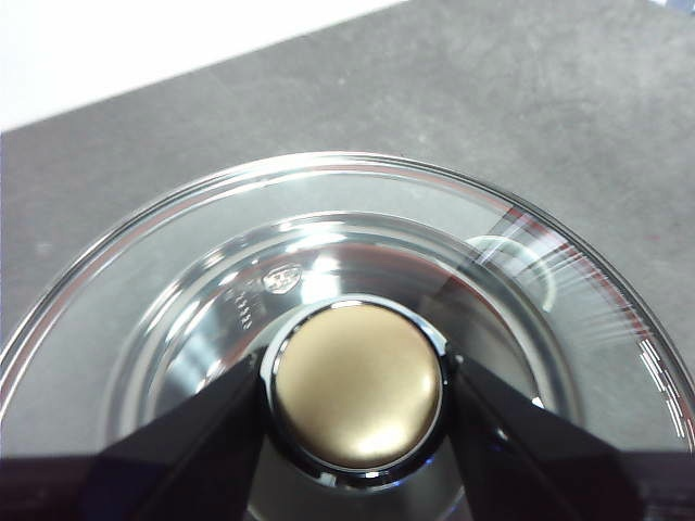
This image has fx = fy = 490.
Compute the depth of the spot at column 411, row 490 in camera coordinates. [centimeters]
11.9

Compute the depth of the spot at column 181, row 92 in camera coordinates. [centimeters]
62.0

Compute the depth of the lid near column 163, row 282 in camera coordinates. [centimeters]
18.7

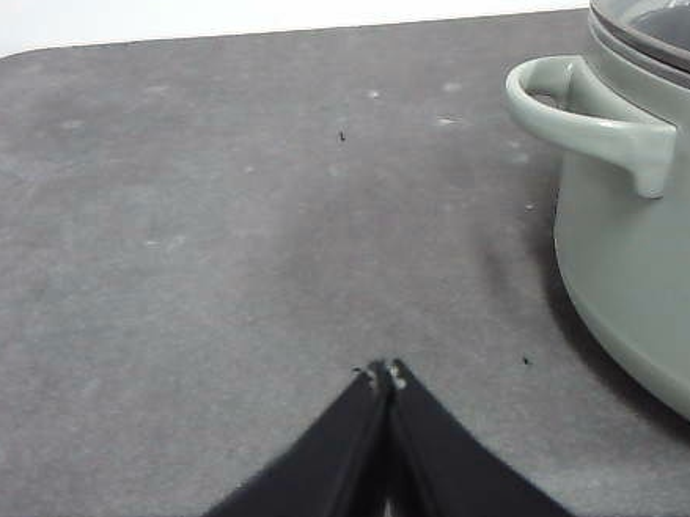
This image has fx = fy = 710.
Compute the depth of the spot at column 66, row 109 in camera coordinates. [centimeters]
60.9

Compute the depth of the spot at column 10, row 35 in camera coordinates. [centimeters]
74.8

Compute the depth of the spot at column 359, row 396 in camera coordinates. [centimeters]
11.3

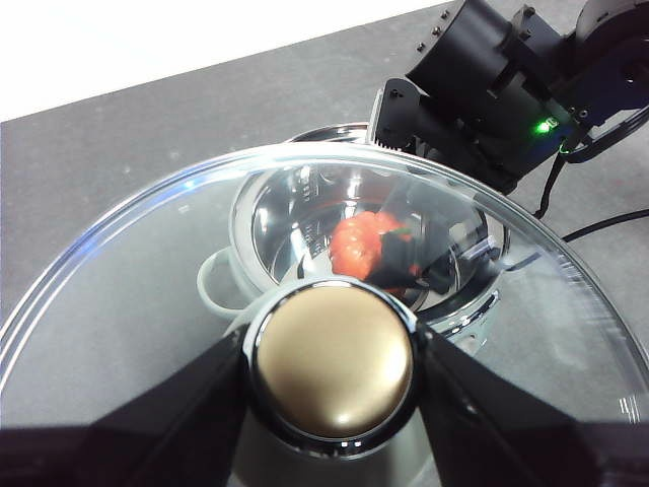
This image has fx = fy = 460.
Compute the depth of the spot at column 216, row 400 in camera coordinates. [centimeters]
9.4

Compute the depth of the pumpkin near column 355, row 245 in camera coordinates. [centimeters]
21.7

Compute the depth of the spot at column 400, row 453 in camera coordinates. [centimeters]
11.9

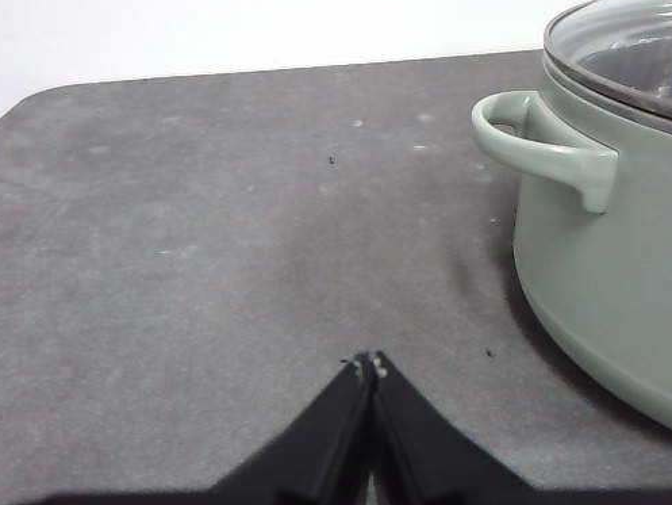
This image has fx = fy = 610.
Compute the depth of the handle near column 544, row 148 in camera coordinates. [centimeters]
22.4

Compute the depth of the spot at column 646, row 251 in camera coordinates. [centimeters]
21.9

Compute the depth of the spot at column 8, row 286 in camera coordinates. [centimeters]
39.4

